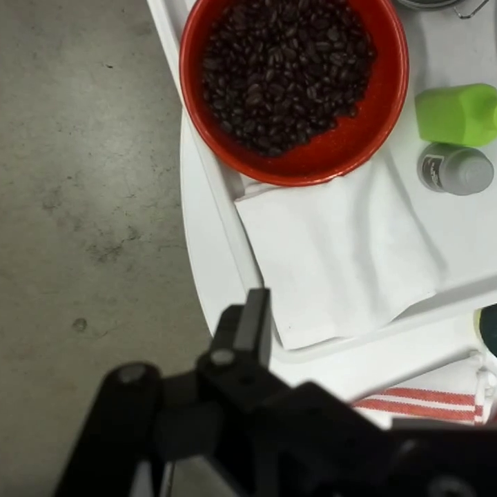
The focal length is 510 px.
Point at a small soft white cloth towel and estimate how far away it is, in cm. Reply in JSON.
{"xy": [346, 259], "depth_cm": 42.9}
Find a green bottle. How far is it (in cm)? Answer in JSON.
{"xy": [465, 114], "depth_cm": 34.1}
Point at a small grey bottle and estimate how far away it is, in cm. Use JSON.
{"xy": [456, 171], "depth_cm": 37.7}
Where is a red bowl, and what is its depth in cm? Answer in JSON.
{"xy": [339, 149], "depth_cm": 40.3}
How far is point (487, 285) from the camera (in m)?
0.465
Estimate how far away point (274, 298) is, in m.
0.443
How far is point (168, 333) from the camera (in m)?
1.272
